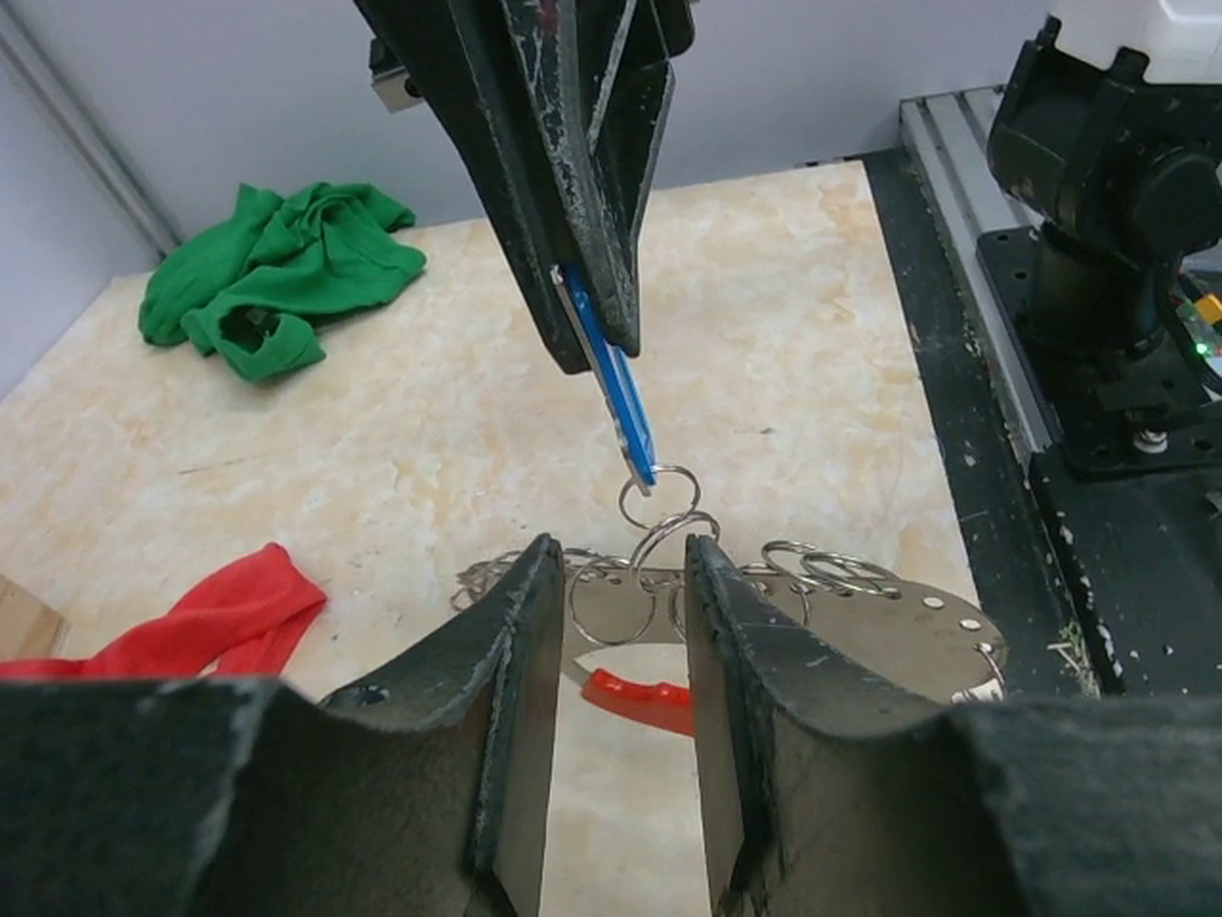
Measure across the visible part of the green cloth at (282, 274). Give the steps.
Physical span ≈ 20.4 cm
Endpoints: (201, 350), (375, 189)
Apparent span = sqrt((375 - 201)^2 + (350 - 189)^2) = 237 px
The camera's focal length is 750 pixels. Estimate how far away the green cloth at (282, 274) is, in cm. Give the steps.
Distance = focal length * physical span / apparent span = 750 * 20.4 / 237 = 64.6 cm
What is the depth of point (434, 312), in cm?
55.6
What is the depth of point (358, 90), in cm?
64.7
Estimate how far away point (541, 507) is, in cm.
40.4
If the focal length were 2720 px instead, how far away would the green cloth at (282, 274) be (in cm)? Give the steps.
Distance = focal length * physical span / apparent span = 2720 * 20.4 / 237 = 234.1 cm
